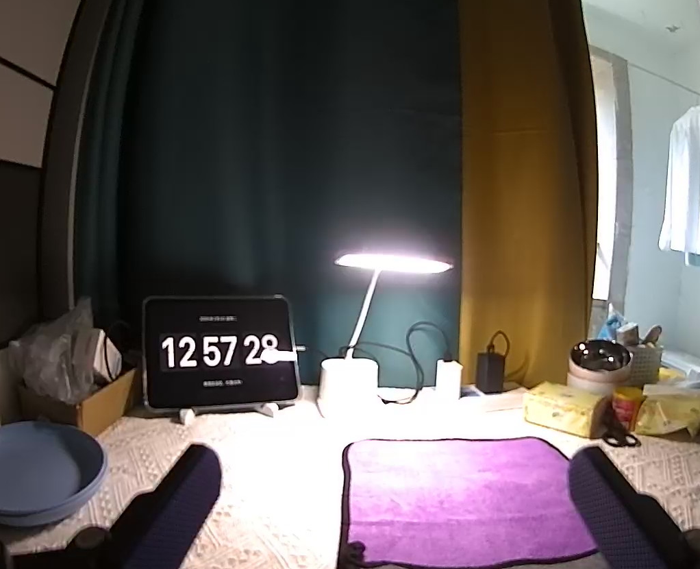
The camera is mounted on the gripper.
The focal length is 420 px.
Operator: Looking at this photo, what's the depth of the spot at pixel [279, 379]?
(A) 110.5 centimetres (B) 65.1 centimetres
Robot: B
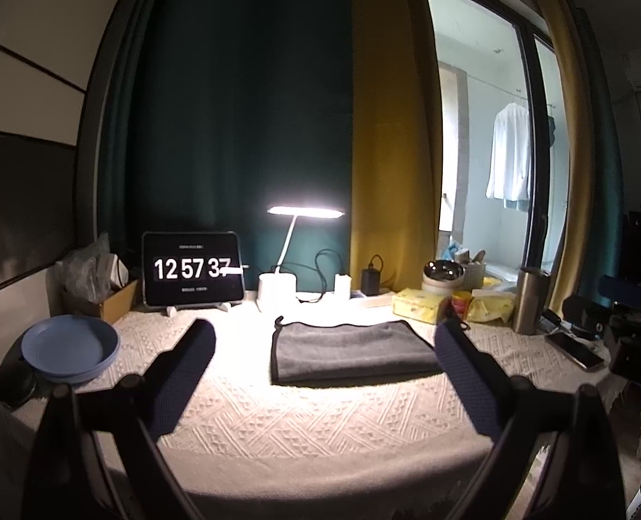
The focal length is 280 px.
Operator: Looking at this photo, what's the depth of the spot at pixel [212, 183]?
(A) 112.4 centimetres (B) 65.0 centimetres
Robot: B
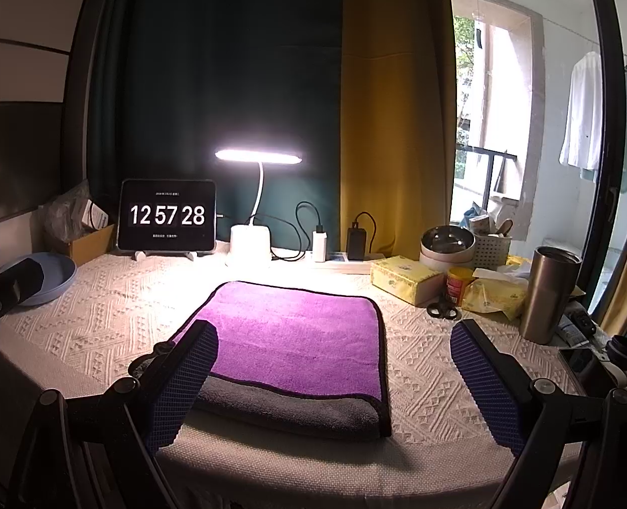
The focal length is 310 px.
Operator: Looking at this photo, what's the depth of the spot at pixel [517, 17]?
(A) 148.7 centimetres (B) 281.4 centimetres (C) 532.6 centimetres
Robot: A
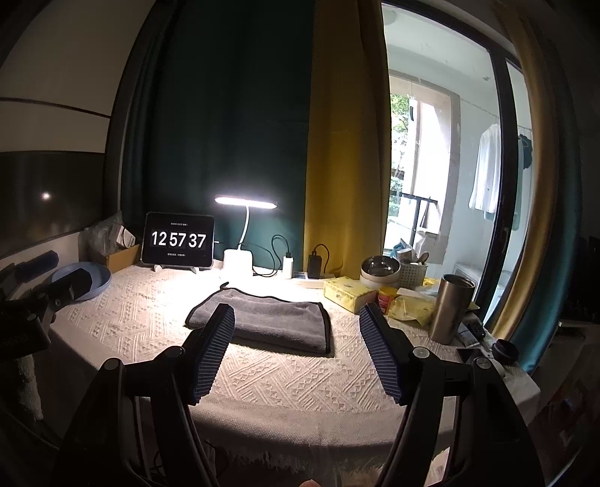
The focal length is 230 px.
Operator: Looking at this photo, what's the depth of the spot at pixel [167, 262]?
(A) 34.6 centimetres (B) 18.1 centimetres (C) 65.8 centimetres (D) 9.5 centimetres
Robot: C
